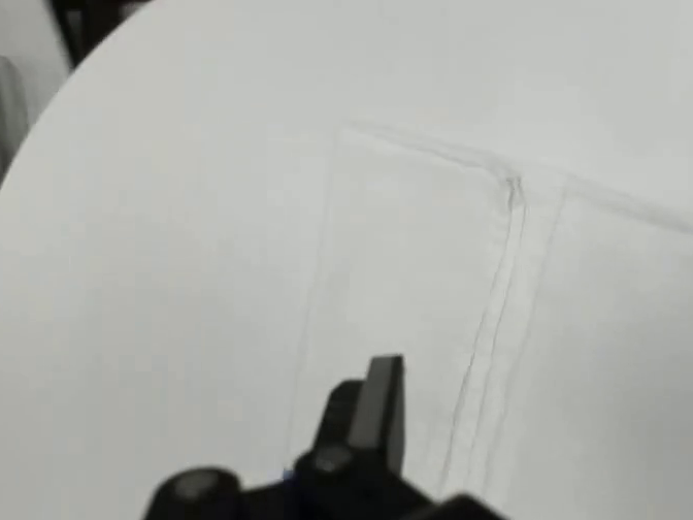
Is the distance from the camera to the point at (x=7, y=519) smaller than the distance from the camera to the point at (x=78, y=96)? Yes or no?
no

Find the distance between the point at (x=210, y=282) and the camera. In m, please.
0.564 meters

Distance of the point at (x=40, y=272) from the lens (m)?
0.664 meters

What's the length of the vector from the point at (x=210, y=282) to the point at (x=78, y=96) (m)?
0.175 meters

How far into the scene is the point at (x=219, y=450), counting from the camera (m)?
0.585 meters

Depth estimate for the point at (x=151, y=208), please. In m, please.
0.584 meters

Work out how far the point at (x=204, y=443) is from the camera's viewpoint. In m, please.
0.592 meters

